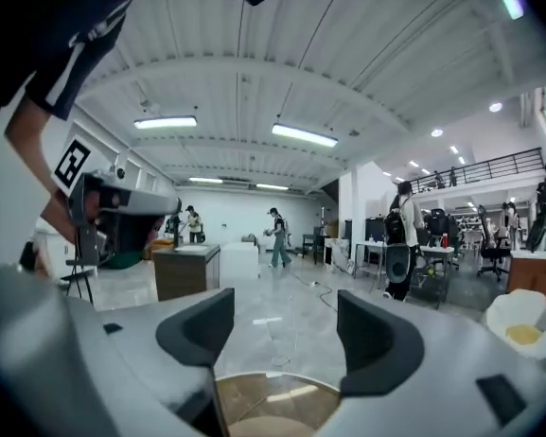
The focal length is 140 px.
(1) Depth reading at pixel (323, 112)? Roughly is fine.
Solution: 6 feet.
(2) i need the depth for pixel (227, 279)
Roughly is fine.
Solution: 9 feet.
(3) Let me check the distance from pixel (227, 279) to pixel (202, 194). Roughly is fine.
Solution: 13 feet.
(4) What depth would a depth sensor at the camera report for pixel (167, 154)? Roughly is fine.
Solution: 12 feet.
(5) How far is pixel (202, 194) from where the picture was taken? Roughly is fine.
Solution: 17 feet.
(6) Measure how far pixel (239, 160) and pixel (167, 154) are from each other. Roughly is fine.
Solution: 7 feet.
